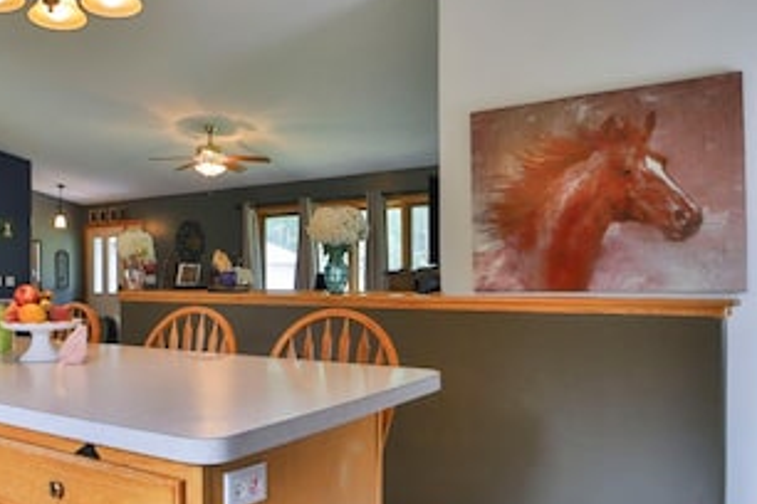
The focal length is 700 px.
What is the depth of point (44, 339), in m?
1.970
